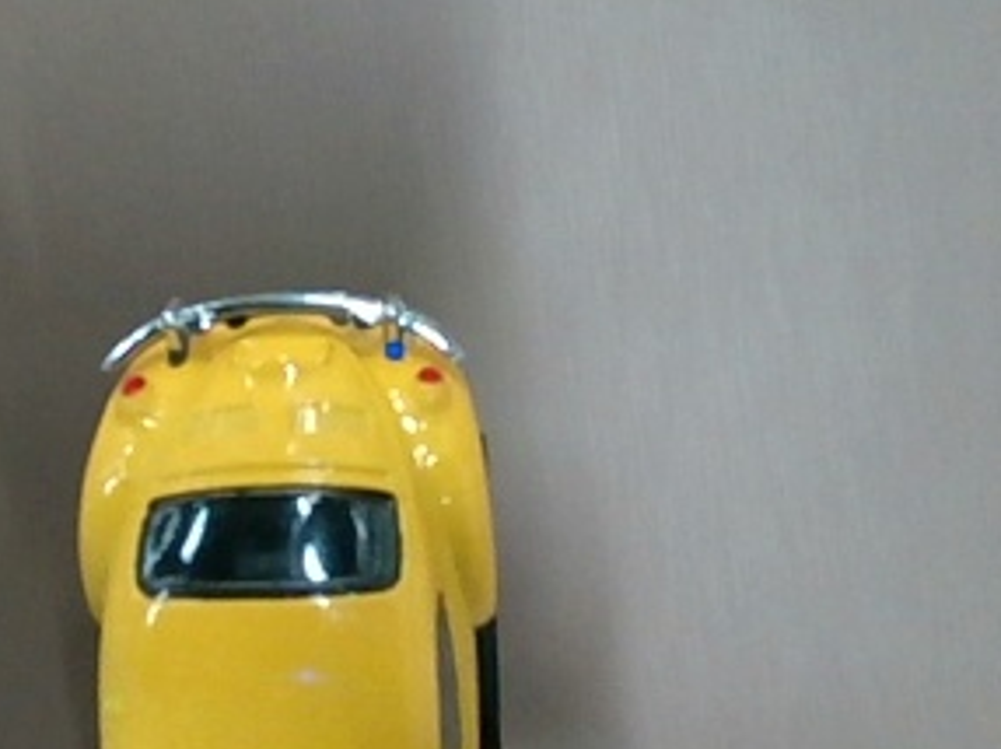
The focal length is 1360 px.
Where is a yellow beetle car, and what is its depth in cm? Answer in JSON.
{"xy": [288, 530], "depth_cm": 12.7}
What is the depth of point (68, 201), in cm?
17.9
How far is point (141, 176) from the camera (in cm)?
17.8
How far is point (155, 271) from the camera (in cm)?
18.0
